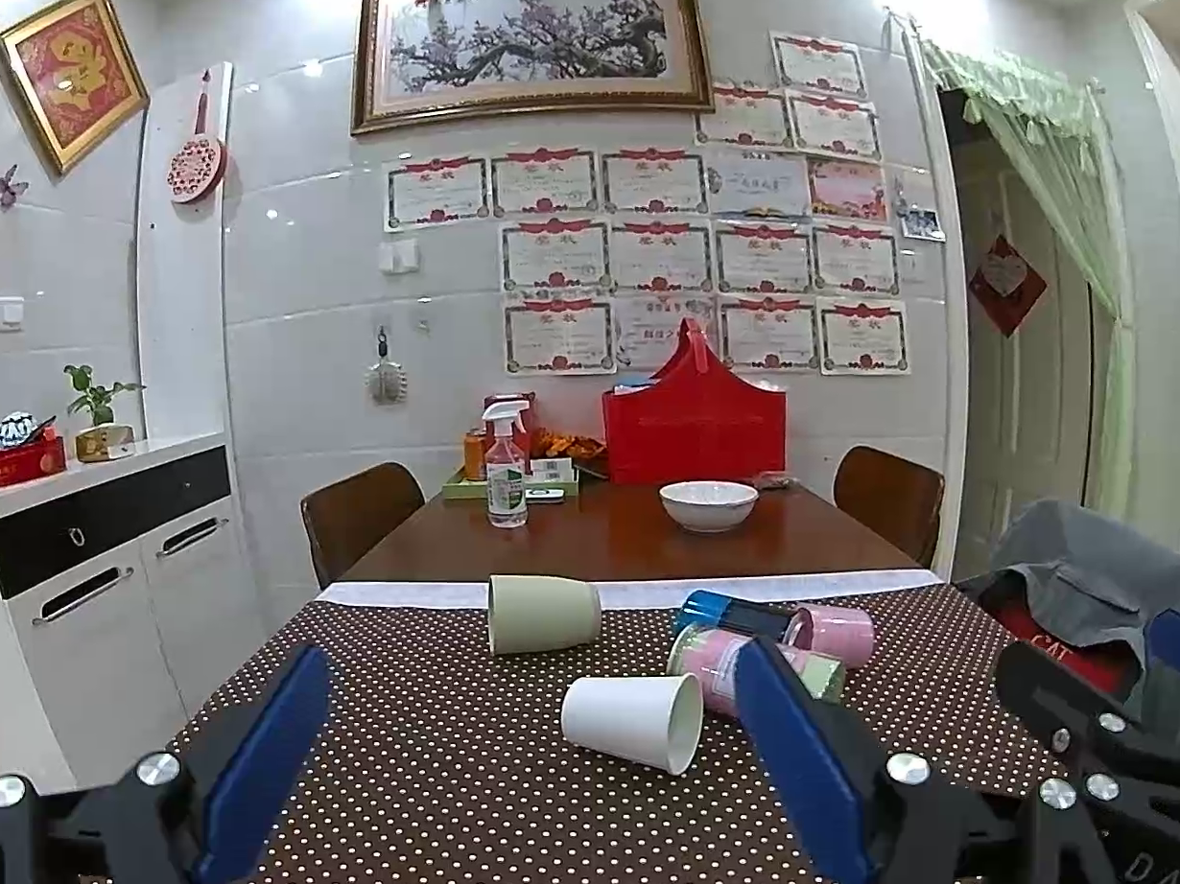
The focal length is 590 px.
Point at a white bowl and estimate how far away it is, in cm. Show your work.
Position in the image: (734, 508)
Edge pixels: (664, 506), (752, 506)
Apparent size = 752 − 664 = 88 px
Real size ≈ 14.6 cm
Distance = focal length × real size / apparent size = 590 × 14.6 / 88 = 97.9 cm
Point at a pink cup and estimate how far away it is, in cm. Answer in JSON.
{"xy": [840, 634], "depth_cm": 46.3}
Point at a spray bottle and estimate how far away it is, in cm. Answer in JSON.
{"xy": [505, 460], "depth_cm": 103.0}
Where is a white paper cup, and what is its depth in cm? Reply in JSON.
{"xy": [644, 720], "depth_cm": 37.1}
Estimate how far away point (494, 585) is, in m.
0.56
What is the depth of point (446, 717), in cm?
47.3
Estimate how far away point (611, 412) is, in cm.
129.9
